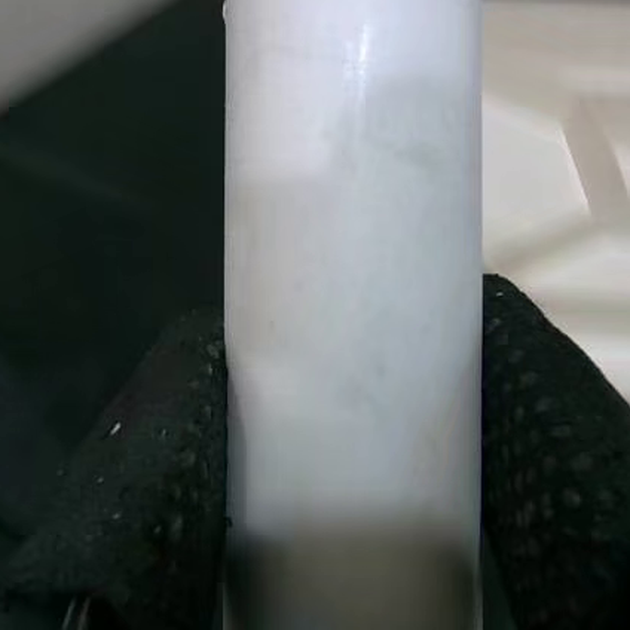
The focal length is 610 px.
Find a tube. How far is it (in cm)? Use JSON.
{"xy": [355, 250], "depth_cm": 7.0}
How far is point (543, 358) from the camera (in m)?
0.07
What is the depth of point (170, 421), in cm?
6.5
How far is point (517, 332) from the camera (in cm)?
7.4
